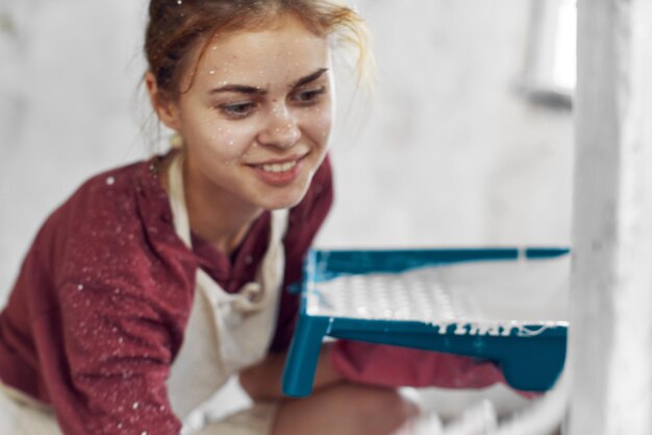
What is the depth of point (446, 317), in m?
1.69
